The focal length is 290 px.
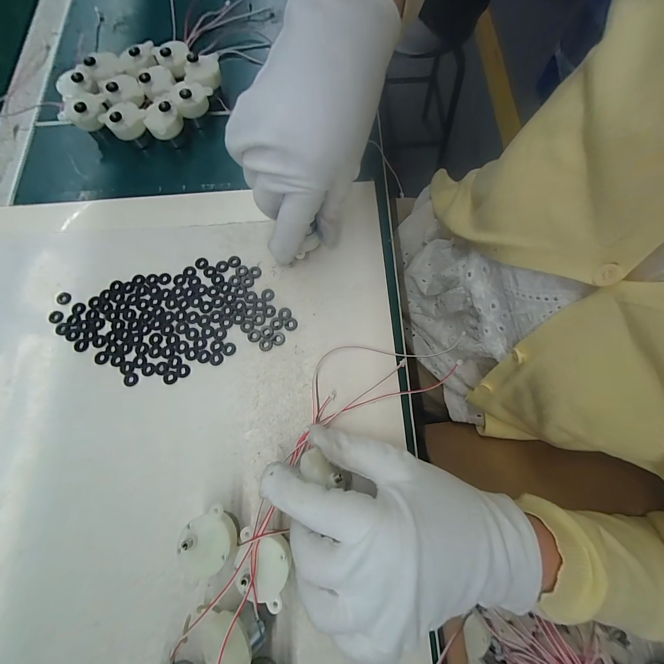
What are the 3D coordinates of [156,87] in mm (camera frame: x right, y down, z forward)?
(-163, -227, 272)

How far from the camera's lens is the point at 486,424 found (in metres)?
0.330

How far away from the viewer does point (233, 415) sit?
0.218 metres

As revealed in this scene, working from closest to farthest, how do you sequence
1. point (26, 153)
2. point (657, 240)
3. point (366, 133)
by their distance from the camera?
point (657, 240), point (366, 133), point (26, 153)

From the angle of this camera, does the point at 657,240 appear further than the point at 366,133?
No

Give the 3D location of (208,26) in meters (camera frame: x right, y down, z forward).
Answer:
(-0.136, -0.335, 0.322)

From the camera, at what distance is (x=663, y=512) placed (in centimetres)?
23.8

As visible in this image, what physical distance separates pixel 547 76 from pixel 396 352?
5.080 feet

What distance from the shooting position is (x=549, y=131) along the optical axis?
18.1 centimetres

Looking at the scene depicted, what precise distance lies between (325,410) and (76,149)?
0.346 m

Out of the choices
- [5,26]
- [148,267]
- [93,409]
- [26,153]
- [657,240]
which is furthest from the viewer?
[5,26]

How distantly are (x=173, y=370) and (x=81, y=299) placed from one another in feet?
0.340

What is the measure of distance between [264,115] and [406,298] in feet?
0.850

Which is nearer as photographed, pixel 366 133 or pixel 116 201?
pixel 366 133

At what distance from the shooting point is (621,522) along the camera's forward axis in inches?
8.79

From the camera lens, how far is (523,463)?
11.75 inches

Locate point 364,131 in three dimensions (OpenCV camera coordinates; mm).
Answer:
(20, -124, 182)

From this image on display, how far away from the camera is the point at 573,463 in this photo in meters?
0.287

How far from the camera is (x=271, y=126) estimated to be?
6.52 inches

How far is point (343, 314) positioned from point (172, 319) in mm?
139

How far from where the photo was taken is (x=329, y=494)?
6.40 inches

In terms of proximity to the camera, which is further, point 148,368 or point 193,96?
point 193,96

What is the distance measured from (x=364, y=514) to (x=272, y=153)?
20.8 centimetres
